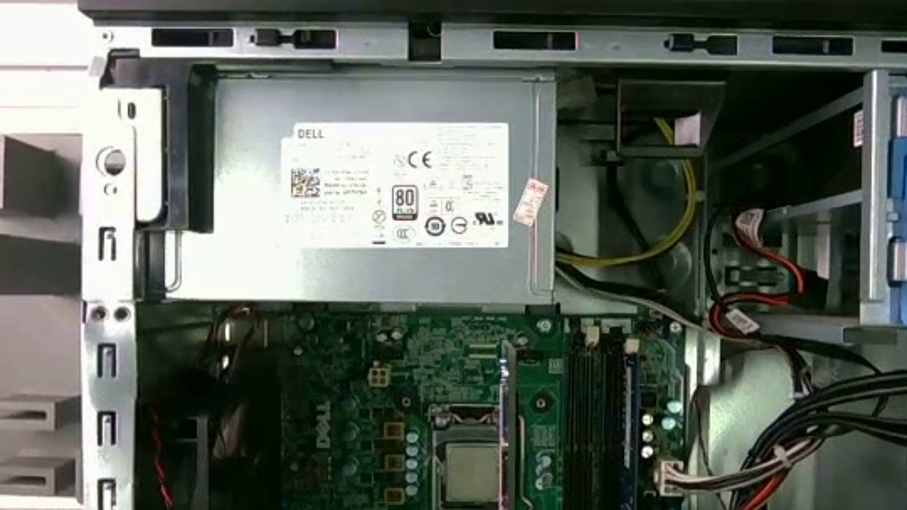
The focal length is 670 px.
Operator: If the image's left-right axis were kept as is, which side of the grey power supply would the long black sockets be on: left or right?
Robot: Right.
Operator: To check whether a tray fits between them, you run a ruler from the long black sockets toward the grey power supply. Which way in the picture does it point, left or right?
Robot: Left.
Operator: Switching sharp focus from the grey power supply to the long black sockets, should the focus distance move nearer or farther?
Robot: Farther.
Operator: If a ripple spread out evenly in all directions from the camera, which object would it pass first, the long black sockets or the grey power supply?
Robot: The grey power supply.
